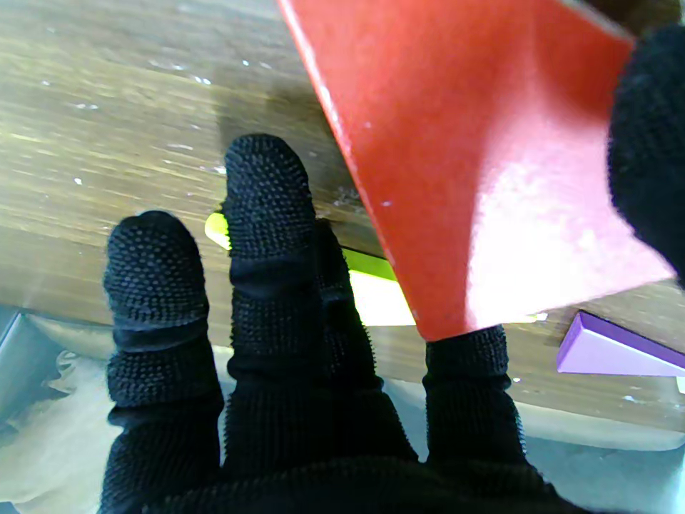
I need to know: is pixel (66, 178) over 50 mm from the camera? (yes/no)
Yes
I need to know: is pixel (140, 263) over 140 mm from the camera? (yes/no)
No
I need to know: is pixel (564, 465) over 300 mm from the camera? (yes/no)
Yes
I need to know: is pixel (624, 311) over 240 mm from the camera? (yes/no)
No
